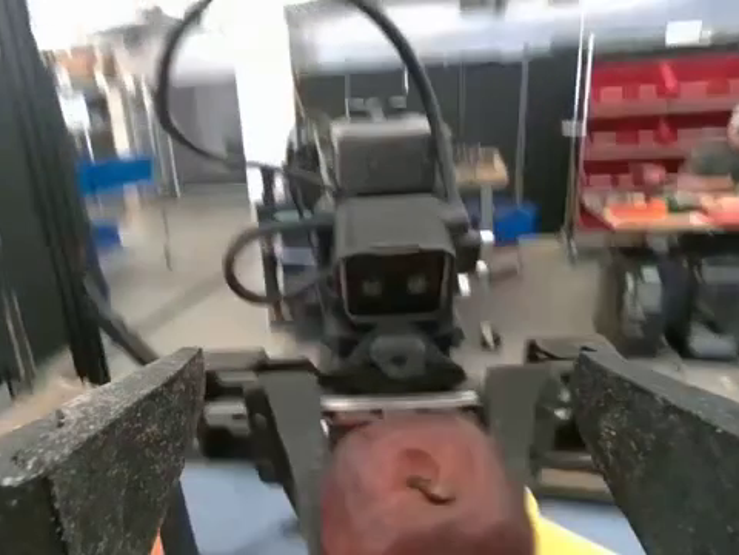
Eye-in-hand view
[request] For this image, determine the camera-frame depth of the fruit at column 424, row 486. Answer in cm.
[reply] 13.4
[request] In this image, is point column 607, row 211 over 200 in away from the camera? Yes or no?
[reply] no
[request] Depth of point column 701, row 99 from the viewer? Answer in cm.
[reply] 359.3
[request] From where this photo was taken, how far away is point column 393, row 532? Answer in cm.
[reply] 13.0
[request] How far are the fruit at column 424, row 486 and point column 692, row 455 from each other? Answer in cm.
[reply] 7.3
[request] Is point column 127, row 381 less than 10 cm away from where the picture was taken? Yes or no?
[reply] yes
